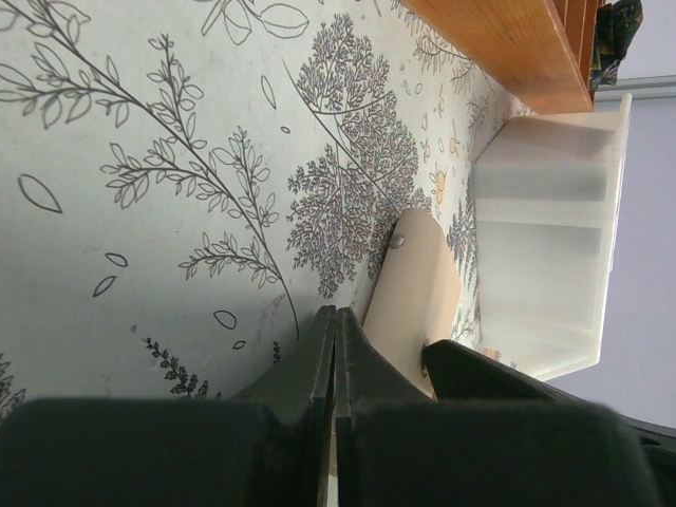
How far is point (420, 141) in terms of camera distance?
0.205 m

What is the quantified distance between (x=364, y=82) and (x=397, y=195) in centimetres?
5.0

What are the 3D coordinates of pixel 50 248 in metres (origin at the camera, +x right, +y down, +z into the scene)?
(-0.049, -0.001, 0.077)

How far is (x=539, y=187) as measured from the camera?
0.841ft

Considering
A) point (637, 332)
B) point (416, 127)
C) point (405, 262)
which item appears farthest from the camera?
point (637, 332)

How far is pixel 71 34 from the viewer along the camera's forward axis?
76 millimetres

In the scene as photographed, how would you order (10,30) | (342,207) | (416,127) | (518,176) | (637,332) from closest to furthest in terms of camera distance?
(10,30), (342,207), (416,127), (518,176), (637,332)

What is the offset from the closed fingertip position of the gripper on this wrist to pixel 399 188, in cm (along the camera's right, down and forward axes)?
(2.6, -4.8, 4.3)

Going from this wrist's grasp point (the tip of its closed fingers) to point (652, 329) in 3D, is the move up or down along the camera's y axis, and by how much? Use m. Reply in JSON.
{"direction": "down", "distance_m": 0.093}

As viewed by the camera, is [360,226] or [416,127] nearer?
[360,226]

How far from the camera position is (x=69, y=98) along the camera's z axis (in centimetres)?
7.7

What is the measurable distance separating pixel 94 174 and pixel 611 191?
240 mm

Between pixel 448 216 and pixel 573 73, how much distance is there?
128 millimetres

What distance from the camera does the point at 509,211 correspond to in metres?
0.267

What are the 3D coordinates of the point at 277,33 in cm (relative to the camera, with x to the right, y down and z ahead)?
(-1.6, -5.7, 11.8)

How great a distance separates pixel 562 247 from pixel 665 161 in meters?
0.612

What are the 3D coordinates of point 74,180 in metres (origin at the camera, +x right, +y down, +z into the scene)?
(-0.046, -0.013, 0.079)

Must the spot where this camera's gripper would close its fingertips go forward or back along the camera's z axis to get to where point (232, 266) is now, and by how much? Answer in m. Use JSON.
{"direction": "back", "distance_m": 0.035}

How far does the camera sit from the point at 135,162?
89 mm

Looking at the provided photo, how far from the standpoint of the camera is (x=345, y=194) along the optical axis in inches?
6.14

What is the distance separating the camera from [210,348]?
0.362 ft

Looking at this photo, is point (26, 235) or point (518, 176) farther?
point (518, 176)

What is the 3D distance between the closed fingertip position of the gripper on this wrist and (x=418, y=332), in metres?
0.048

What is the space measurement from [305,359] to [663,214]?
0.793 m

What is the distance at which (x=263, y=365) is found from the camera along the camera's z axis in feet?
0.420

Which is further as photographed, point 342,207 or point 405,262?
point 405,262

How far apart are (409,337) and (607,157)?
0.150m
